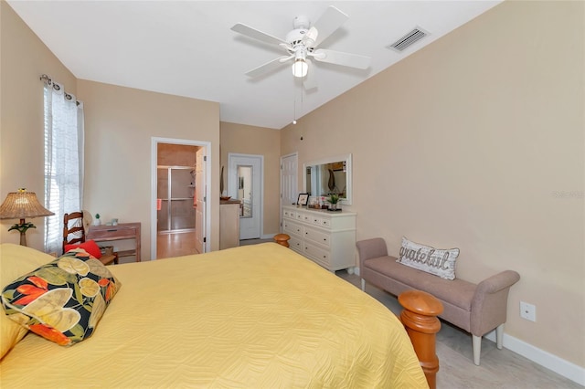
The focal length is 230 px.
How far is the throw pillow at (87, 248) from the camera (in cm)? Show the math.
Endpoints: (64, 246), (101, 254)
Physical span ≈ 38.5 cm
Span in the image = sqrt((101 - 64)^2 + (254 - 246)^2) = 38 px
Depth = focal length * physical span / span in the image = 230 * 38.5 / 38 = 233.0 cm
